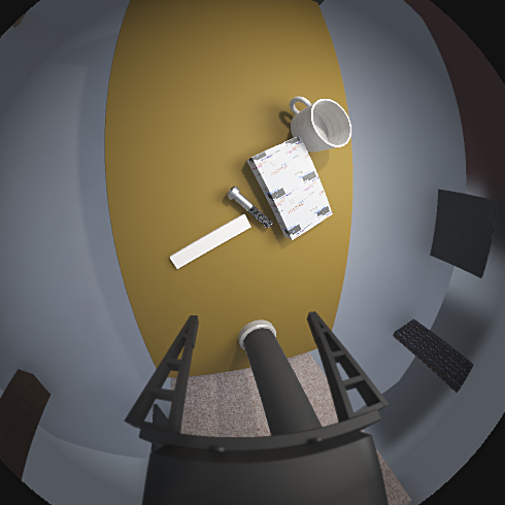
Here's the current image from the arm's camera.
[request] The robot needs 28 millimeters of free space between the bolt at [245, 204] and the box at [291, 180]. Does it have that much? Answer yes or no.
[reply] No.
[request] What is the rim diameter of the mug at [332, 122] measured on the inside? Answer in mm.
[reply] 84
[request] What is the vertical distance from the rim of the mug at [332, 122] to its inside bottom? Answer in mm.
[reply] 68
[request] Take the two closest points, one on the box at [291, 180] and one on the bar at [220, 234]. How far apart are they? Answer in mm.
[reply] 51
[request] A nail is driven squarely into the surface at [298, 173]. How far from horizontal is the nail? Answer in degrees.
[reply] 90
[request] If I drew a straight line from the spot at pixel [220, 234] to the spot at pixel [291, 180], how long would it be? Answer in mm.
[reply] 155
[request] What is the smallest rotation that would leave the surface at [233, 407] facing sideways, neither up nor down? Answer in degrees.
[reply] 0
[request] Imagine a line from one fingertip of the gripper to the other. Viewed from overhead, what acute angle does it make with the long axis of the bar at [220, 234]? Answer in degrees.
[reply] 27
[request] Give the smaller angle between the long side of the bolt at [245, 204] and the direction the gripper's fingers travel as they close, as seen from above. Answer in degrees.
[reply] 41
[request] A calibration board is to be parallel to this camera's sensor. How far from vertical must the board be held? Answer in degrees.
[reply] 65
